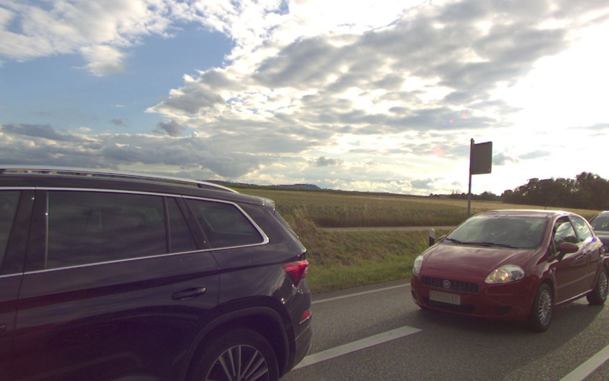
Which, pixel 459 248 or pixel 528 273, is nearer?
pixel 528 273

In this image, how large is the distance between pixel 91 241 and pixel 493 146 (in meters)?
14.6

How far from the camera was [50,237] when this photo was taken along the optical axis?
2.09m

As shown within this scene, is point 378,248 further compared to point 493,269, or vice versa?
point 378,248

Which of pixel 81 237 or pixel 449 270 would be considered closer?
pixel 81 237

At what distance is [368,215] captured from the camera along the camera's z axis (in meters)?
22.6

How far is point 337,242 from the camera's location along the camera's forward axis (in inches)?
571

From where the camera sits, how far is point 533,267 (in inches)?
219

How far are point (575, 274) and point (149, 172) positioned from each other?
19.6ft

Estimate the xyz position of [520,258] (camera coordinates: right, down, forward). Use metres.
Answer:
(2.60, 0.79, 5.62)

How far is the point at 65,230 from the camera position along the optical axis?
87.4 inches

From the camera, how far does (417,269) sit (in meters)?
6.28

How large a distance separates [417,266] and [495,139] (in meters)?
10.1

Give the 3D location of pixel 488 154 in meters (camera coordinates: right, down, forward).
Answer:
(5.96, -1.11, 15.09)

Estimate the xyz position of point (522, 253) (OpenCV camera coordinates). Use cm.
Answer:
(269, 75, 574)

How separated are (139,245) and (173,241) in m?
0.20

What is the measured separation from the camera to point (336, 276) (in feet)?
28.6

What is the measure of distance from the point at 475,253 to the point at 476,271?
0.41 m

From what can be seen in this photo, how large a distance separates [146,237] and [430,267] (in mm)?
4226

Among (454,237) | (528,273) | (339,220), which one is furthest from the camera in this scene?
(339,220)

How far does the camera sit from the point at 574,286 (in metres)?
6.34

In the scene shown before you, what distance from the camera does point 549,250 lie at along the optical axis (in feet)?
19.3

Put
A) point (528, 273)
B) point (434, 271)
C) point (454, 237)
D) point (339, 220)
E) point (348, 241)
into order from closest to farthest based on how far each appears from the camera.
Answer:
point (528, 273), point (434, 271), point (454, 237), point (348, 241), point (339, 220)
